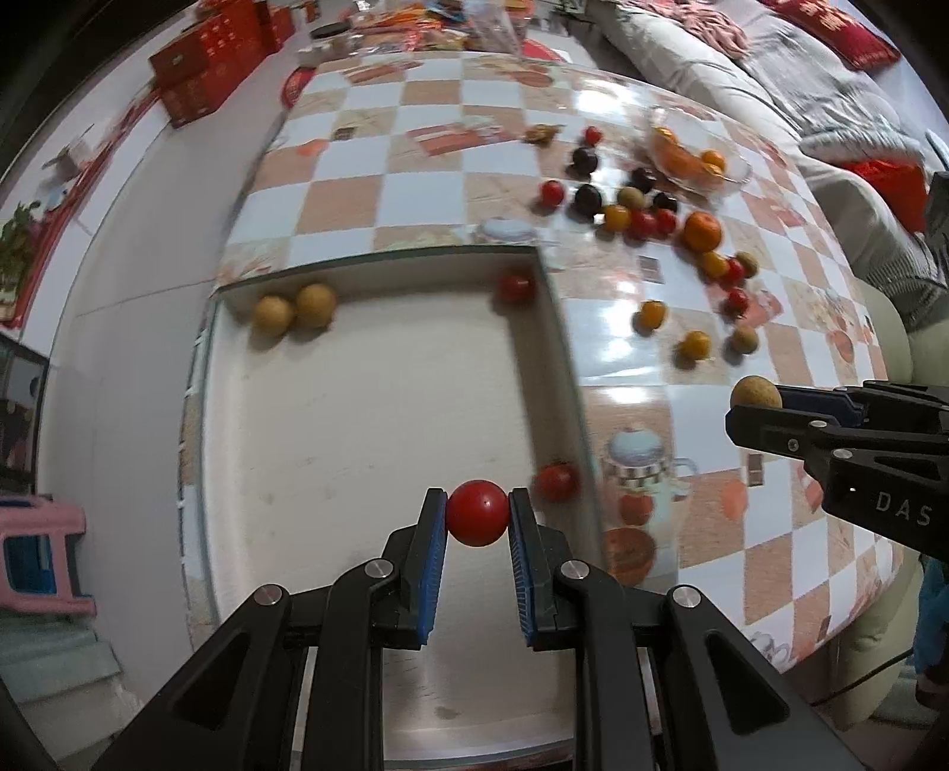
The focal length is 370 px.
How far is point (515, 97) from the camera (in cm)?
30.4
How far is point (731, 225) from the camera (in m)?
0.284
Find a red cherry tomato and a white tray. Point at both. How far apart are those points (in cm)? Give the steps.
Red cherry tomato: pixel (478, 512), depth ≈ 10.8 cm
White tray: pixel (356, 416), depth ≈ 20.4 cm
Gap across the image ≈ 7.5 cm
Depth gap = 20.4 - 10.8 = 9.6 cm
Distance = √(gap across the image² + depth gap²) = √(7.5² + 9.6²) = 12.2 cm
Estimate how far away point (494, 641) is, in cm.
17.5
